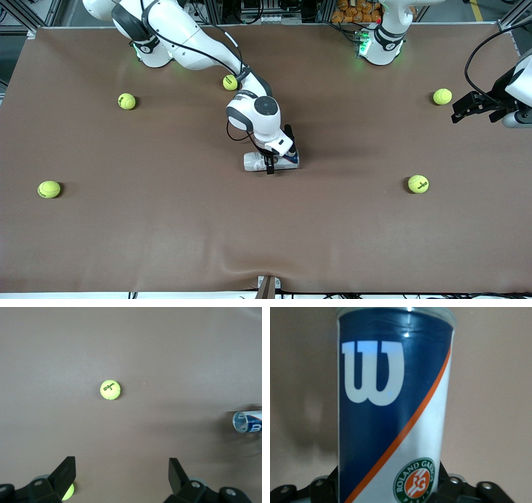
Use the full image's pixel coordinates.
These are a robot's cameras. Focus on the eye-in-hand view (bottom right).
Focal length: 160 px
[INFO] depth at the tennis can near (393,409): 8.2 cm
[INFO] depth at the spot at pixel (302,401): 16.3 cm
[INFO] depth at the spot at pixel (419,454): 9.0 cm
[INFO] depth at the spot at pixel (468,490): 10.5 cm
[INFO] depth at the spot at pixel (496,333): 18.4 cm
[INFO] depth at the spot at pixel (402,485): 8.9 cm
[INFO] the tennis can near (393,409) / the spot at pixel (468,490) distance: 7.7 cm
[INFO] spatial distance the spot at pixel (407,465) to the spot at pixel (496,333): 18.6 cm
